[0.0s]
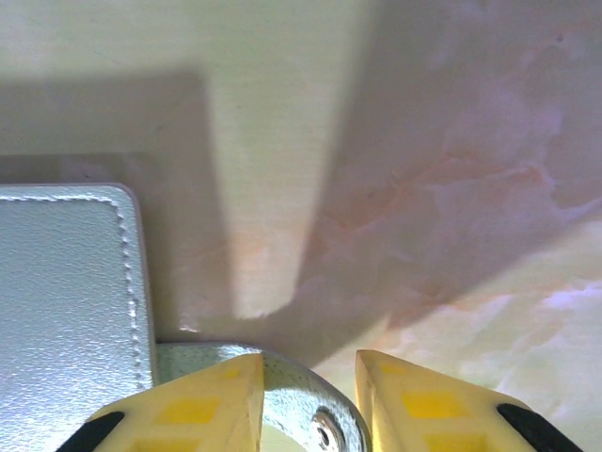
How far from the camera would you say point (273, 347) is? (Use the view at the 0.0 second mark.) 9.8 centimetres.
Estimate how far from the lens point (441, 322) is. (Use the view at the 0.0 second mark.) 9.7 centimetres.
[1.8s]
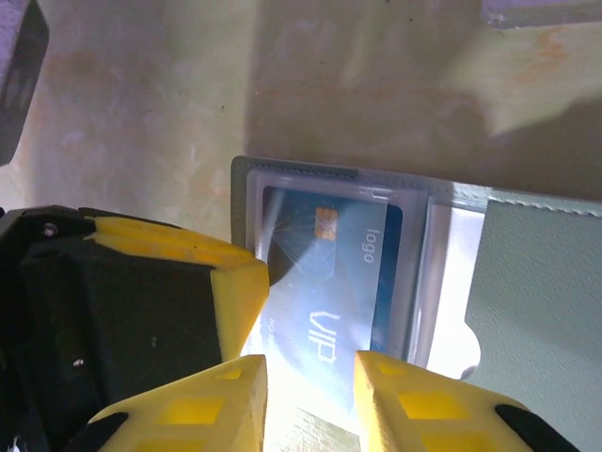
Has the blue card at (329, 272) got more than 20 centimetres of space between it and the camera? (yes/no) No.
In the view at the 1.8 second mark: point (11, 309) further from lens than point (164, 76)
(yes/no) No.
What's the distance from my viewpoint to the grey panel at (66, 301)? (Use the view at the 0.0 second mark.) 9.0 centimetres.
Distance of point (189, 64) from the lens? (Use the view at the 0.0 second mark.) 7.9 centimetres.
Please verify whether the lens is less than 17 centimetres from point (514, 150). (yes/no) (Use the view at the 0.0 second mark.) Yes.
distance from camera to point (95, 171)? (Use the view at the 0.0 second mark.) 8.5 centimetres.
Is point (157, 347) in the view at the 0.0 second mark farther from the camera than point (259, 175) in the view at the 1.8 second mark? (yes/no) No.
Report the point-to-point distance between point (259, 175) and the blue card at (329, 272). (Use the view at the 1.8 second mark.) 4.6 centimetres.
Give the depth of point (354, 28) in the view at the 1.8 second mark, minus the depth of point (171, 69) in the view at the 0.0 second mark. 4.3 centimetres.
